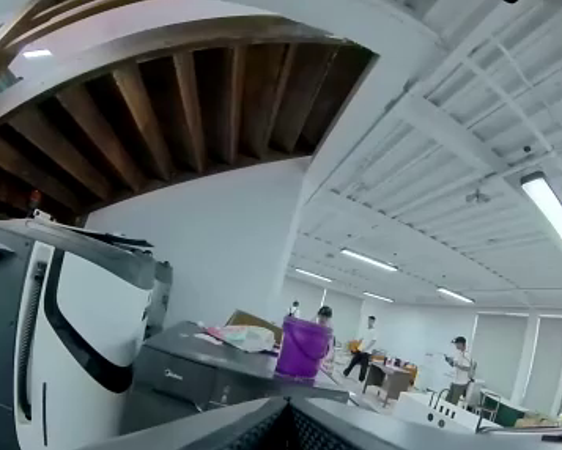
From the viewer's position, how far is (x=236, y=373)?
503 millimetres

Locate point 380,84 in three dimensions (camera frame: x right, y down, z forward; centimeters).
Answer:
(55.1, -82.3, 127.0)

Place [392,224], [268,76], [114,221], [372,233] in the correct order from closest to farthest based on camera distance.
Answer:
[268,76], [114,221], [392,224], [372,233]

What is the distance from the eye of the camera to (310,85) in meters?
1.469

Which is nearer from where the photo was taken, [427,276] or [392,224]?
[392,224]

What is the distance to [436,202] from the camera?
2355 millimetres

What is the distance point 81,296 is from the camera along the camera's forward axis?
58.0 centimetres

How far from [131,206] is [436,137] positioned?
2.353 meters

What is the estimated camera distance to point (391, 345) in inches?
184.20

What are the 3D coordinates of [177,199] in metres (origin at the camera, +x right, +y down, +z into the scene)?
(-0.854, -0.236, 1.919)

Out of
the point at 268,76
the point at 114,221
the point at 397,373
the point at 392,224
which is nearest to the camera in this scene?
the point at 268,76

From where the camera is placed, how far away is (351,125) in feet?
5.387

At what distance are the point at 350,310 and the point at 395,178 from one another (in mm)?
3668

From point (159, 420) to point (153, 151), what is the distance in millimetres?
1563

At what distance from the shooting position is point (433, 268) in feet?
12.372

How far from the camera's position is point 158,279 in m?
1.342

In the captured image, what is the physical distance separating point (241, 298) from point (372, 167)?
68.12 inches

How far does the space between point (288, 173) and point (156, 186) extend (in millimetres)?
1153

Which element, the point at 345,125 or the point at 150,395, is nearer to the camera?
the point at 150,395

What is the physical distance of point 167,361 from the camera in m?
0.486

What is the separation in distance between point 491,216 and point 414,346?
3.622m

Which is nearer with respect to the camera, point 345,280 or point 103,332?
point 103,332

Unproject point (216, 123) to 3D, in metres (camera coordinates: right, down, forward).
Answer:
(-0.428, -0.698, 1.591)
